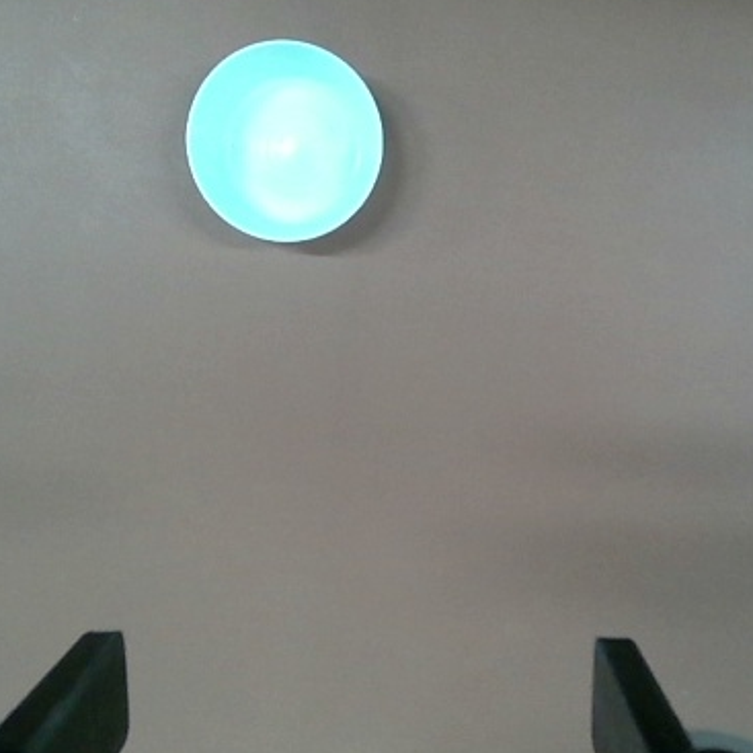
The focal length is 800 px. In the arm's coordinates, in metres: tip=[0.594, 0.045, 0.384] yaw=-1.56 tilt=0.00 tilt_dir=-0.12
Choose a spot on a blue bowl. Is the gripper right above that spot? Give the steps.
Blue bowl: pixel (286, 140)
Going straight down, the gripper lands at: (398, 389)
Offset right in the image ~ -0.070 m
Offset up in the image ~ 0.167 m
Image right, in the arm's axes = (cos(yaw), sin(yaw)) = (cos(-1.56), sin(-1.56)) = (0.011, -1.000)
Image up, in the arm's axes = (-sin(yaw), cos(yaw)) = (1.000, 0.011)
Move = offset right * image right + offset up * image up = -0.070 * (0.011, -1.000) + 0.167 * (1.000, 0.011) = (0.166, 0.072) m
Target = tip + move = (0.594, 0.045) + (0.166, 0.072) = (0.760, 0.117) m
Length of the move = sqrt(0.166**2 + 0.072**2) = 0.181 m
Lined up (within 0.02 m)? 0.181 >= 0.02, so no
